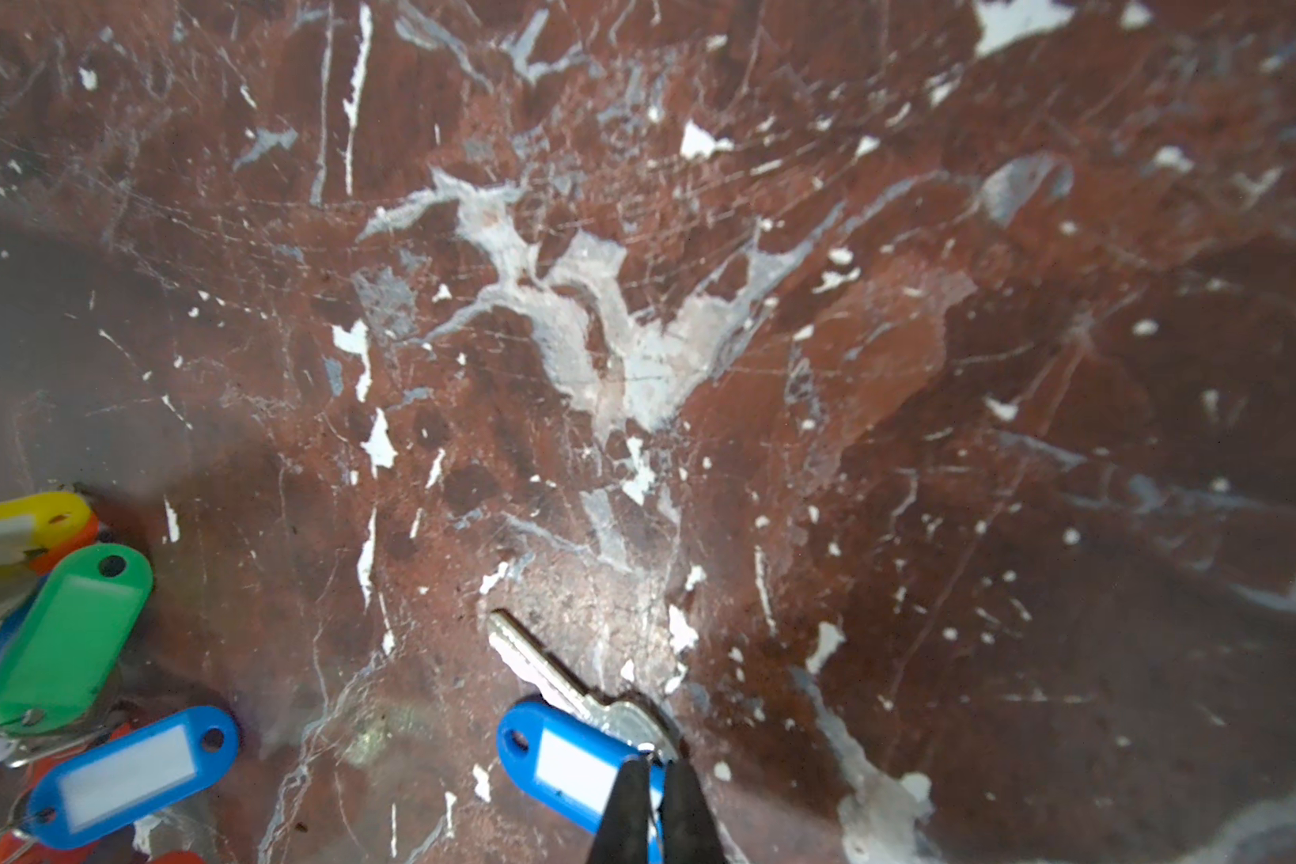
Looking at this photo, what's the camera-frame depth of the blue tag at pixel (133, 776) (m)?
The depth is 0.145 m.
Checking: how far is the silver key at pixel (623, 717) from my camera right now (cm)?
It's about 11.7 cm away.
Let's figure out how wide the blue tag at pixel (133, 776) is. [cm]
The blue tag at pixel (133, 776): about 2.2 cm.
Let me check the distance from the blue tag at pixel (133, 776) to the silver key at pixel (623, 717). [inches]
Best guess: 5.5 in.
